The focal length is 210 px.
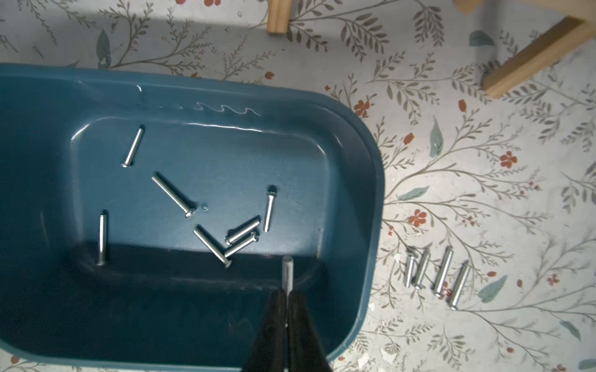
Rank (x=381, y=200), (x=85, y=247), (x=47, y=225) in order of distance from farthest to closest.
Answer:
(x=85, y=247) → (x=47, y=225) → (x=381, y=200)

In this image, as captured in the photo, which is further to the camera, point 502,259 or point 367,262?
point 502,259

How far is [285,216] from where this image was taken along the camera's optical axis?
0.19 meters

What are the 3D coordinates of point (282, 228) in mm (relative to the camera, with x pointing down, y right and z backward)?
(38, -6, -188)

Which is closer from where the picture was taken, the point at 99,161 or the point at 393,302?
the point at 99,161

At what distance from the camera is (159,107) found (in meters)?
0.16

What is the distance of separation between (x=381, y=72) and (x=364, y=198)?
0.11 meters

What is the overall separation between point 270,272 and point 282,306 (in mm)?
110

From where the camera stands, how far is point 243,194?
18.2 cm

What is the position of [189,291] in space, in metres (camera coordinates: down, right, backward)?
(0.092, -0.091, -0.189)

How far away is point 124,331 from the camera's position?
5.82 inches

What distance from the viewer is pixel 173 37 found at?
16.7 centimetres

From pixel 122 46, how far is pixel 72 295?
190 millimetres

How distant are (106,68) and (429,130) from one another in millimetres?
272

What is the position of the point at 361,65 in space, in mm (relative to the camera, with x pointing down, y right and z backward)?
(-90, 59, -172)

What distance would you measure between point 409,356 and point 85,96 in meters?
0.35

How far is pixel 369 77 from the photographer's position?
0.569 feet

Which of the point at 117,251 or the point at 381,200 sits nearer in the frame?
the point at 381,200

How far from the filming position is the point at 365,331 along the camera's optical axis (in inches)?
8.27

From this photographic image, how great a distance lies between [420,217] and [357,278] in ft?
0.33

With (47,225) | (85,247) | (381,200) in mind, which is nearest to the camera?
(381,200)

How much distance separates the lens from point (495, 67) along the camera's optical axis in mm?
174

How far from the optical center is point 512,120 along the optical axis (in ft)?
0.59
